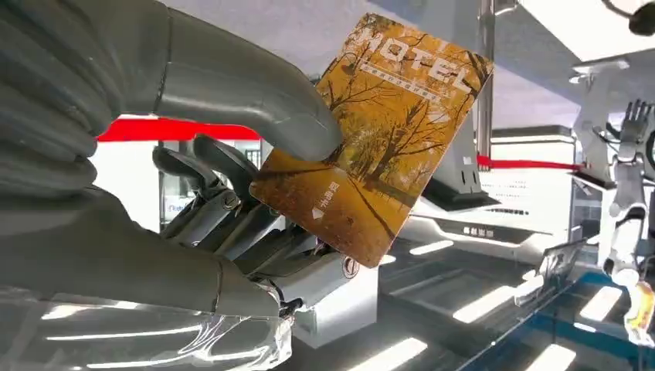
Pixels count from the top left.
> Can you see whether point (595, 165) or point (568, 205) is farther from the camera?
point (568, 205)
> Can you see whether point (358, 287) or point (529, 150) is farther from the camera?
point (529, 150)
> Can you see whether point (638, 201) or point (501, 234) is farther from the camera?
point (501, 234)
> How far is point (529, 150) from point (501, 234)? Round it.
approximately 1.8 m
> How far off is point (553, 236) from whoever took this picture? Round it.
approximately 6.3 m
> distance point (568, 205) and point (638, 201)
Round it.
approximately 5.7 m
